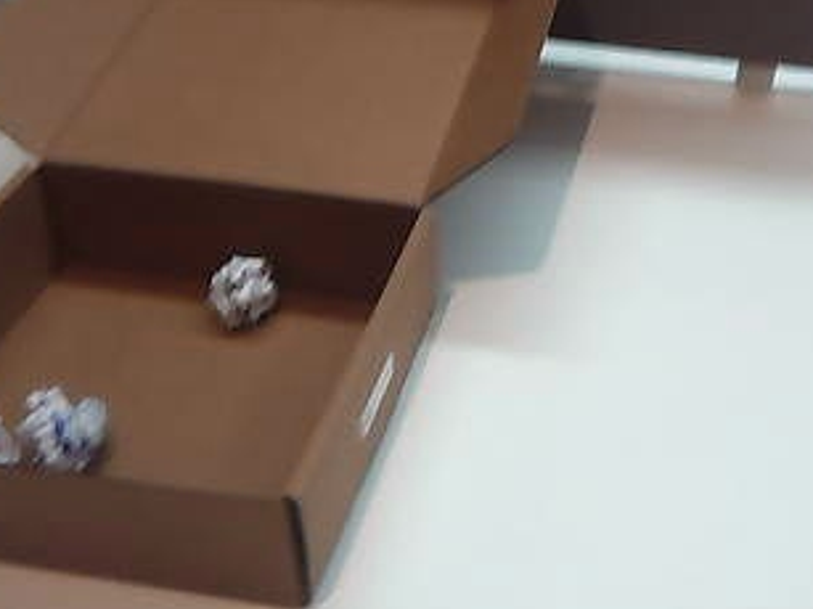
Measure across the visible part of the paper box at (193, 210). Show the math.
Real size ≈ 23.6 cm
Endpoints: (0, 126), (430, 313)
Size in the image = √((430 − 0)² + (313 − 126)²) = 469 px
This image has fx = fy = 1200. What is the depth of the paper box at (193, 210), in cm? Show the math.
Depth = focal length × real size / size in the image = 1200 × 23.6 / 469 = 60.4 cm
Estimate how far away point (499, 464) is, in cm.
52.3
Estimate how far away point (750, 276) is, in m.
0.622
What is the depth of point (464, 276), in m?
0.620
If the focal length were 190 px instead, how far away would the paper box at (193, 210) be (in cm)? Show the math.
Depth = focal length × real size / size in the image = 190 × 23.6 / 469 = 9.6 cm
